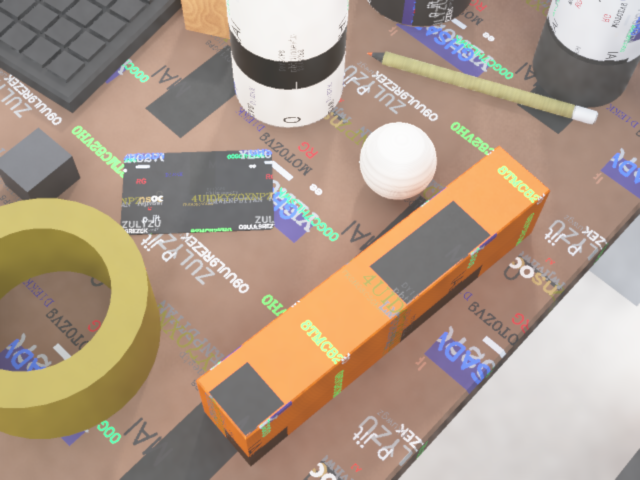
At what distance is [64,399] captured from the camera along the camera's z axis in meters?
0.424

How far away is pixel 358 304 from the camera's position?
1.474 ft

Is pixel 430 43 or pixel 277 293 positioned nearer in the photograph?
pixel 277 293

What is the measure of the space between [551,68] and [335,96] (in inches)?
5.14

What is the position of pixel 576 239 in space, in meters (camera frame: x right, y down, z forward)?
(0.144, 0.000, 0.523)

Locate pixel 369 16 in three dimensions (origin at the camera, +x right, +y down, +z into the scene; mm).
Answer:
(32, -144, 599)

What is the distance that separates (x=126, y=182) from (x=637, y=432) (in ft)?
3.275

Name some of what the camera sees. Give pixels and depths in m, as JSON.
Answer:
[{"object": "box", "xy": [370, 305], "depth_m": 0.449}, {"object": "ball", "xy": [398, 161], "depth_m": 0.499}]

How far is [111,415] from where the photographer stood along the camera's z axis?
468mm

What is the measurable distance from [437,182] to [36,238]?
22.5cm

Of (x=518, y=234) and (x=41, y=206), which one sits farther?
(x=518, y=234)

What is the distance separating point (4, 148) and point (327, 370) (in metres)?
0.247

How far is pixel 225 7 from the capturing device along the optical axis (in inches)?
22.16

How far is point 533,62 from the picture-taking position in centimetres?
58.0

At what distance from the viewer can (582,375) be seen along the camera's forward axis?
134.5 cm

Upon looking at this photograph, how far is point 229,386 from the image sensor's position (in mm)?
428

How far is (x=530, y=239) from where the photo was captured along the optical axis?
1.713ft
